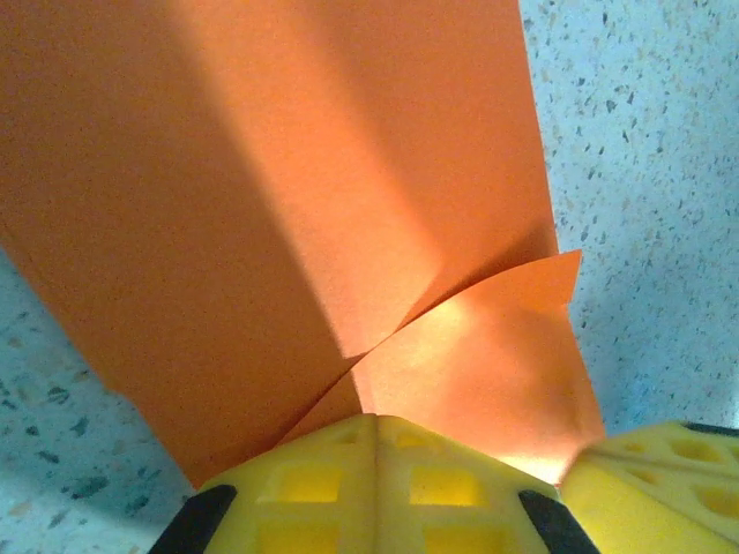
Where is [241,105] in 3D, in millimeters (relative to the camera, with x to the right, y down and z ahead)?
(-19, -25, 66)

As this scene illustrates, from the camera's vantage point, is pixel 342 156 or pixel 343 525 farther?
pixel 342 156

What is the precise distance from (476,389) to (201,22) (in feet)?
0.299

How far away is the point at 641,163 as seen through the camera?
132mm

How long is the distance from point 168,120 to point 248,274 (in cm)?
2.5

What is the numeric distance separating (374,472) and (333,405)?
0.020m

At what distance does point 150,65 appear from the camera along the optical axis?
59 millimetres

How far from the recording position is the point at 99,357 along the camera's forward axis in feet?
0.206

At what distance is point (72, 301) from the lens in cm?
5.9

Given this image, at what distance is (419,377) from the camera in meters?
0.097

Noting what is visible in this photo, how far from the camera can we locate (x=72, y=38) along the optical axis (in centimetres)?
5.4

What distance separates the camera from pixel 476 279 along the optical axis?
3.97 inches

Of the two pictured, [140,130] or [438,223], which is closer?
[140,130]

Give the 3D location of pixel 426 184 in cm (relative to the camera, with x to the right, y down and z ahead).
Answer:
(1.1, -1.8, 8.8)

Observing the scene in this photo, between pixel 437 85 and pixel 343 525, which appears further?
pixel 437 85

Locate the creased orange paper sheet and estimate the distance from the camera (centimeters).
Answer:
(266, 173), 7.0 centimeters

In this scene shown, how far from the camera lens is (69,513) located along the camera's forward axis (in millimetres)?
65
